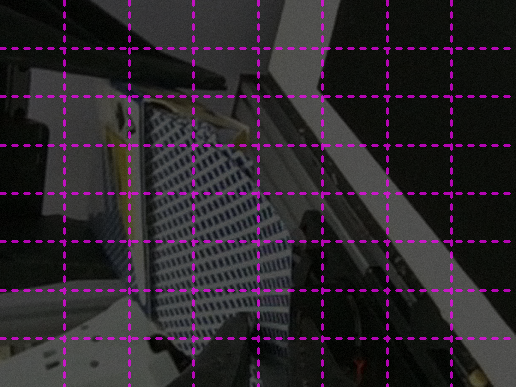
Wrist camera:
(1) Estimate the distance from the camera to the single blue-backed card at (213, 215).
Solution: 15.7 cm
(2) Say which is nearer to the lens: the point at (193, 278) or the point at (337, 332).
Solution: the point at (193, 278)
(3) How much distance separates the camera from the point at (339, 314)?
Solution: 45.1 cm
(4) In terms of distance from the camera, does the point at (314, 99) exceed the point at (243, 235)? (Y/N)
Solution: Y
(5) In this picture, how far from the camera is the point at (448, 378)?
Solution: 39.4 cm
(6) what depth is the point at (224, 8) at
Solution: 62.0 cm
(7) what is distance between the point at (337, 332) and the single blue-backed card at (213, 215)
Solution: 31.2 cm
